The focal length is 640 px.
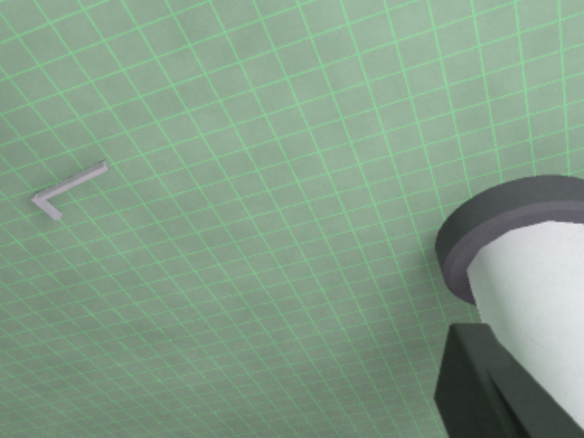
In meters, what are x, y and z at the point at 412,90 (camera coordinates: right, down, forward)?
(0.051, -0.055, 0.276)

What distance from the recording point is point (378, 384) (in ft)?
1.560

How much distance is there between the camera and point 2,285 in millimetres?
358

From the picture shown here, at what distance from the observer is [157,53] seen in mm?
250

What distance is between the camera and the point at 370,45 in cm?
25.6

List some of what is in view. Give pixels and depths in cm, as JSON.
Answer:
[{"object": "hex key", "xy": [64, 185], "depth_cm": 29.5}]

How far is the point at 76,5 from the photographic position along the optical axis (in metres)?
0.230

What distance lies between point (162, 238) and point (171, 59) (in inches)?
4.52

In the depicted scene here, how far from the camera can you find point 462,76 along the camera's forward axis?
27.2 centimetres

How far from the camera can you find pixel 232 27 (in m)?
0.244

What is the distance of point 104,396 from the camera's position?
467mm

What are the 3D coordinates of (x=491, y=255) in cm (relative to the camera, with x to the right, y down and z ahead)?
(9.5, 1.7, 32.3)
